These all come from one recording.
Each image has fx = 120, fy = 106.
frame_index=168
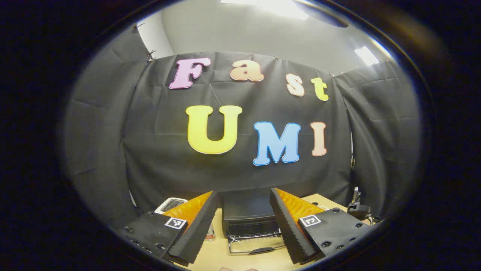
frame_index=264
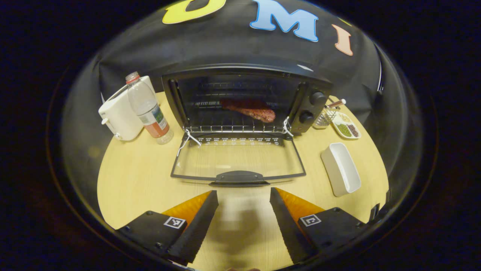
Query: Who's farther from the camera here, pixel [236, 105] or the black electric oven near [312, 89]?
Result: pixel [236, 105]
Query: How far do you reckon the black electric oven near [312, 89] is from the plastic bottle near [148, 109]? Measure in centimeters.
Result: 34.1 centimetres
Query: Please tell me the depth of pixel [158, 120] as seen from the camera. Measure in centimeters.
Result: 22.9 centimetres
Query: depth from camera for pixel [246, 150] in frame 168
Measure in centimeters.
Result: 76.1 centimetres
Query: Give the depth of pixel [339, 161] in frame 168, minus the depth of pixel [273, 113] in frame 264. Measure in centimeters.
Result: 63.6 centimetres
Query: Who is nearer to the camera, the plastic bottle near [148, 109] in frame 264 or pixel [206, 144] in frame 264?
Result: the plastic bottle near [148, 109] in frame 264
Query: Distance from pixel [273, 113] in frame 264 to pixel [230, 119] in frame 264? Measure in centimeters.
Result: 11.0 centimetres
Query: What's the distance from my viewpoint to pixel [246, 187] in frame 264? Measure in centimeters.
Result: 22.3 centimetres
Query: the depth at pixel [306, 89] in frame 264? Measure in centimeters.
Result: 19.3 centimetres
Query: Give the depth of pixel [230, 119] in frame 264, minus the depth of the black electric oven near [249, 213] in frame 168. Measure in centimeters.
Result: -11.2 centimetres
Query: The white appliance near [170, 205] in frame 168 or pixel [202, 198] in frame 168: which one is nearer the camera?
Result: pixel [202, 198] in frame 168
